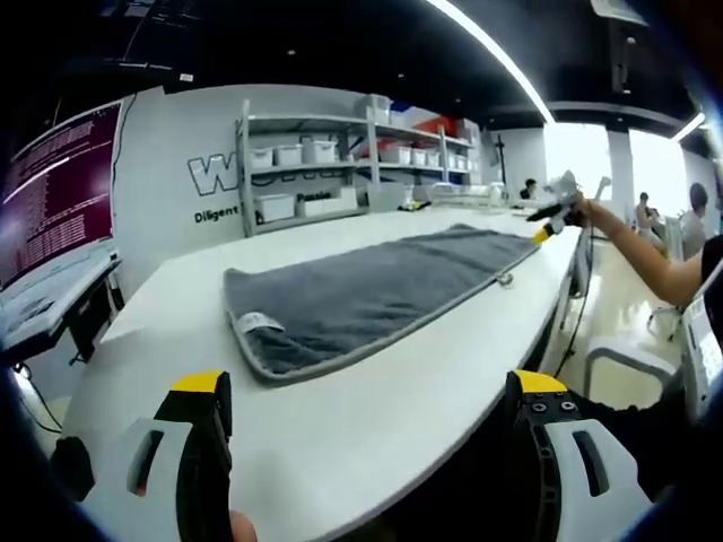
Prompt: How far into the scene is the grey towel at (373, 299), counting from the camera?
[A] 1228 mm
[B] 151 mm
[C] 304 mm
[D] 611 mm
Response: [C]

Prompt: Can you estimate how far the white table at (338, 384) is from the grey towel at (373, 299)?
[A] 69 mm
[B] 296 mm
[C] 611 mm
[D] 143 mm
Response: [D]

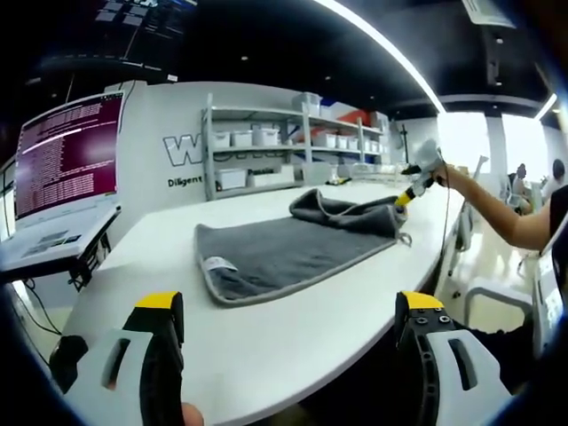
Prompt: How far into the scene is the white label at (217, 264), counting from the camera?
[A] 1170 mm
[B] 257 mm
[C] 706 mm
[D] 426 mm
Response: [B]

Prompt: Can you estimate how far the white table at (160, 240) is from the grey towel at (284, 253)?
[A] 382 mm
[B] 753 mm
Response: [A]

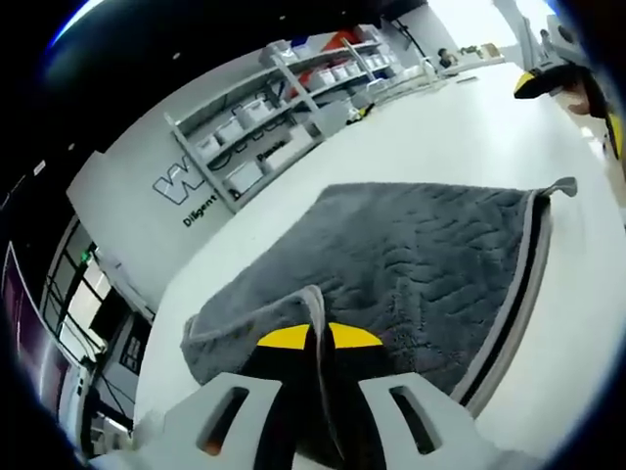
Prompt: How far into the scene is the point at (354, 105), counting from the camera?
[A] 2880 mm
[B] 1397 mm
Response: [A]

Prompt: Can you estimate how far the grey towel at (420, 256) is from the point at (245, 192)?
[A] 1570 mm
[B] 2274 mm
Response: [B]

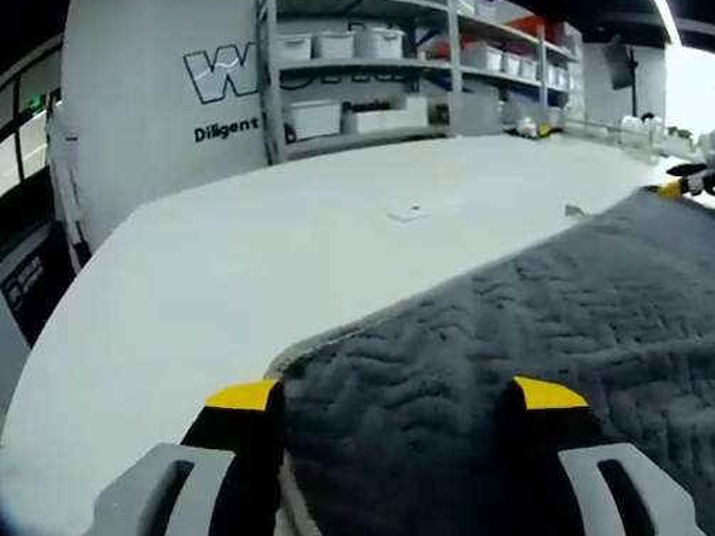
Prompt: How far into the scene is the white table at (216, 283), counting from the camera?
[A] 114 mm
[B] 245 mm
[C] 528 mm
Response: [B]

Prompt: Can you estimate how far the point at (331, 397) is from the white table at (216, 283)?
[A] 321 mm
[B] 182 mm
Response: [B]

